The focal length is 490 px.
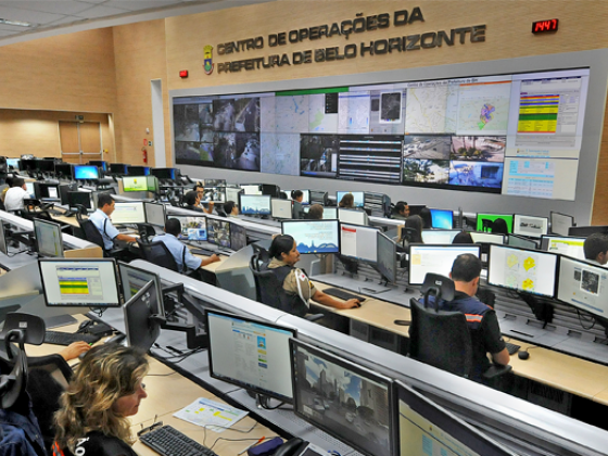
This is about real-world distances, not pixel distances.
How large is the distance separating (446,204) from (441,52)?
2.82 meters

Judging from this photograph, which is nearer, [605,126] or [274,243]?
[274,243]

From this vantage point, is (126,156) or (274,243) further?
(126,156)

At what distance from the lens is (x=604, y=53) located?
7.04 meters

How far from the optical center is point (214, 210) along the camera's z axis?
8.66 m

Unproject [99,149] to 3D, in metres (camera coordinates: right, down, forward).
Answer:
(-8.63, -3.33, 21.09)

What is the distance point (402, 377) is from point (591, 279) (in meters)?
2.05

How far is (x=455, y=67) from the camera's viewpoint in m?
8.73

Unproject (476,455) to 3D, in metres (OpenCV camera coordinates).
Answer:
(0.44, 0.58, 1.22)

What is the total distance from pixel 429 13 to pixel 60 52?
49.8 feet

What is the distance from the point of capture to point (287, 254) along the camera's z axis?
3.66 m

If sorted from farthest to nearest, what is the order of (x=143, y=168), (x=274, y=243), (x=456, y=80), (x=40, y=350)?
(x=143, y=168) → (x=456, y=80) → (x=274, y=243) → (x=40, y=350)

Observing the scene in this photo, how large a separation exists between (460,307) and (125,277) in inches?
85.0

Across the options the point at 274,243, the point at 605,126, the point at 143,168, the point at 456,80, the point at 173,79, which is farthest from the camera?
the point at 173,79

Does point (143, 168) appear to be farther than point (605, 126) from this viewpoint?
Yes

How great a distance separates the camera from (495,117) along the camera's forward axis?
8.37 meters

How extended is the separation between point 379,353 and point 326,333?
11.0 inches

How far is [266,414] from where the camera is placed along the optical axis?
223cm

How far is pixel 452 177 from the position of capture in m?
9.05

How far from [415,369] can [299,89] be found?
1068 cm

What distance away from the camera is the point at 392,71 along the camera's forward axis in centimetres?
975

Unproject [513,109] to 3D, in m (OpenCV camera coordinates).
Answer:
(3.54, -2.01, 8.14)

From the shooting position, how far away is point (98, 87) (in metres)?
19.7
